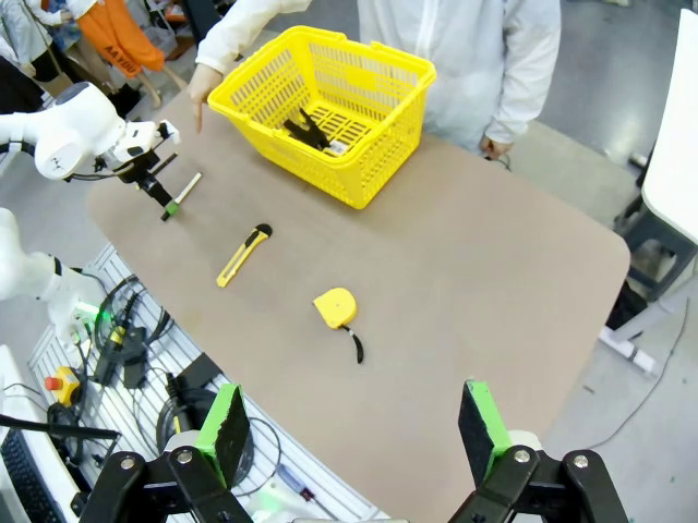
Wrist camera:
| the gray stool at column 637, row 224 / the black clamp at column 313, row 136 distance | 121.5cm |
